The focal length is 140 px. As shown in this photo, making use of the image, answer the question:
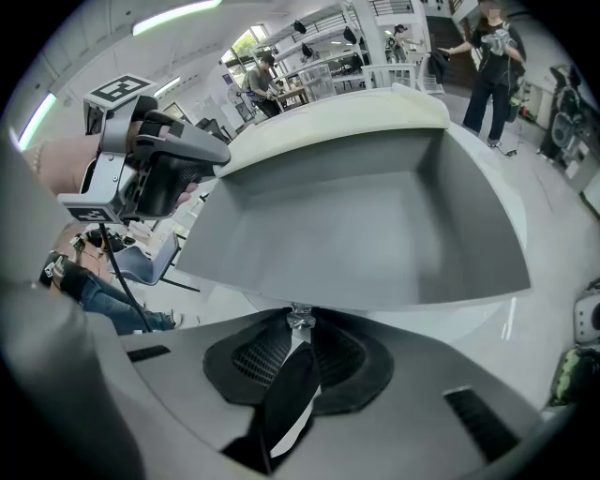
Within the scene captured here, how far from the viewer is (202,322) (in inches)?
36.77

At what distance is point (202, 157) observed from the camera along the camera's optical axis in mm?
124

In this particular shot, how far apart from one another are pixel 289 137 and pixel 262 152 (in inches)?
1.19

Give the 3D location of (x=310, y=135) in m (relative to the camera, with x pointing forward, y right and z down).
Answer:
(0.109, 0.008, -0.092)

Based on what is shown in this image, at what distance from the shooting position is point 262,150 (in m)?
0.126

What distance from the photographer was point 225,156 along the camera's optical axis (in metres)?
0.142

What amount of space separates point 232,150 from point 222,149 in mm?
28

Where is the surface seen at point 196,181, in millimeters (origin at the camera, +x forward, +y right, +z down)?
(155, -139, -77)

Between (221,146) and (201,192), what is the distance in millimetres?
934

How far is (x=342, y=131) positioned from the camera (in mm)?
99

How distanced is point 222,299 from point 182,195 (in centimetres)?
110.1

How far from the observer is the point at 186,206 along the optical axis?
802 millimetres

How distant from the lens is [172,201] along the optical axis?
131 millimetres

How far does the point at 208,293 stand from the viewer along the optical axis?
105.6cm

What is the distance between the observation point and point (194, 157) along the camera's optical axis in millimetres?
118

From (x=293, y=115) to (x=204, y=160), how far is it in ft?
0.462

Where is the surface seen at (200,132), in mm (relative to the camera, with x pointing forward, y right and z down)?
(107, -105, -110)
